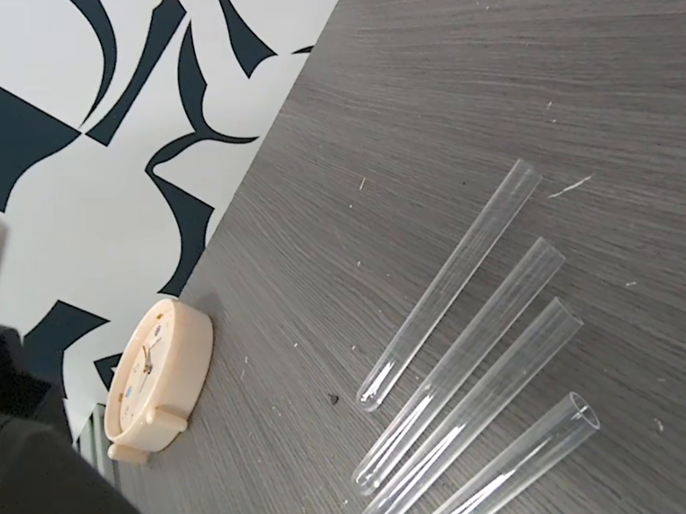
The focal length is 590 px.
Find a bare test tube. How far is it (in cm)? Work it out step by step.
Pixel: (537, 265)
Edges: (357, 488), (553, 247)
Size in pixels = √((553 − 357)² + (488 − 247)²) = 311 px
Real size ≈ 15.6 cm
Distance from the camera = focal length × real size ÷ size in pixels = 590 × 15.6 ÷ 311 = 29.6 cm
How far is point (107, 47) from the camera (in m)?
0.614
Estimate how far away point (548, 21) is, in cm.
35.6
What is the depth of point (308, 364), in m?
0.405
